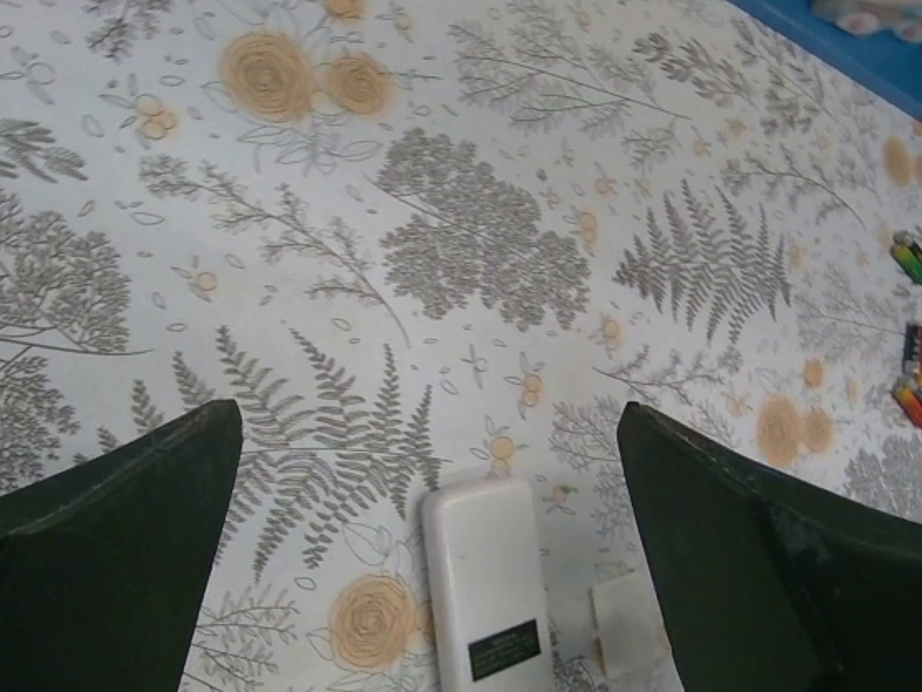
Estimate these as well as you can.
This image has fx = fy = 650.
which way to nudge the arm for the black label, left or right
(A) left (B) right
B
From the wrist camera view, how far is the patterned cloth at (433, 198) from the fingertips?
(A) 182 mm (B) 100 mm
A
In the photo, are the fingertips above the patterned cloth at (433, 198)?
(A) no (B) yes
A
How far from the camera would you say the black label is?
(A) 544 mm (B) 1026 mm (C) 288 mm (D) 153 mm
C
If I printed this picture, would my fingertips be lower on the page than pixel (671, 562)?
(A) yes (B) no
B
